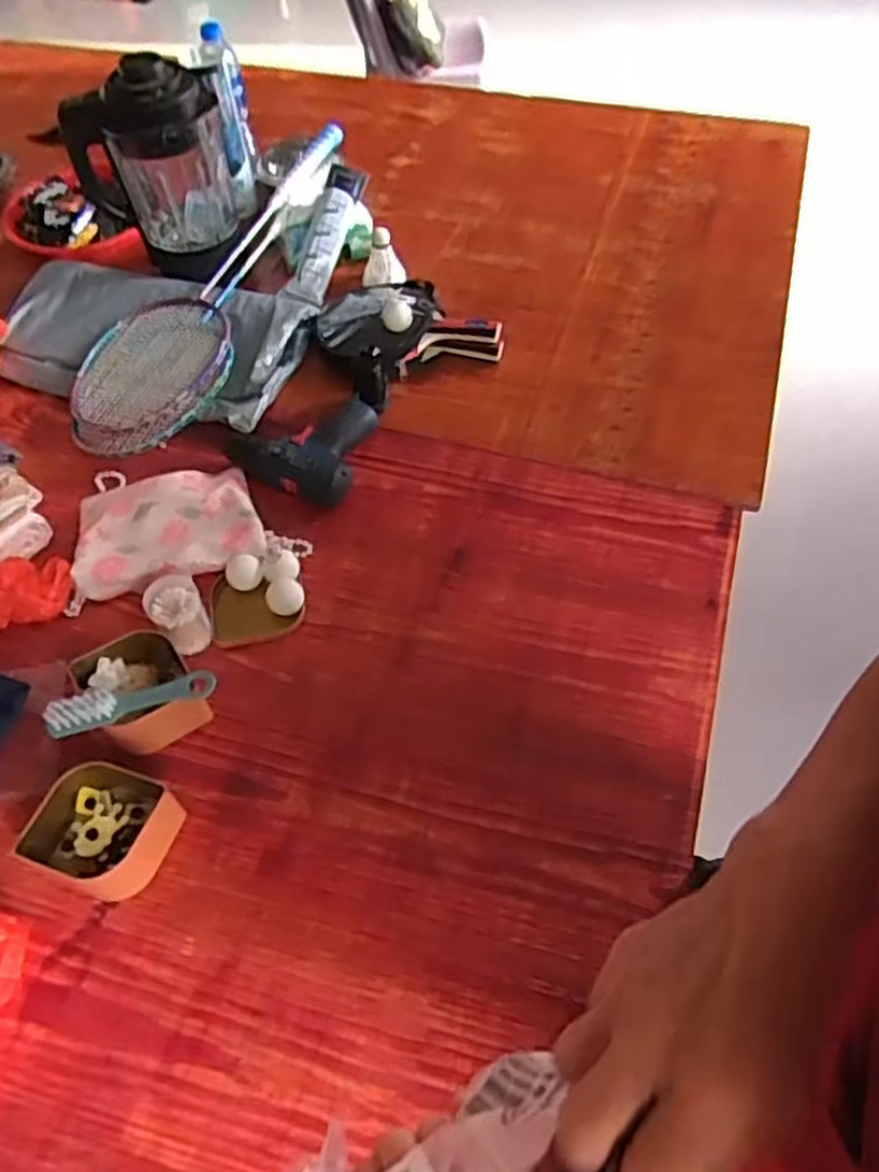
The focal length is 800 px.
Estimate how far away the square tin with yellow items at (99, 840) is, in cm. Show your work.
Edge pixels: (44, 796), (163, 862)
Physical size: about 12.0 cm
Size in the image = sqrt((163 - 44)^2 + (862 - 796)^2) = 136 px
Distance from the camera = focal length * physical size / size in the image = 800 * 12.0 / 136 = 70.6 cm
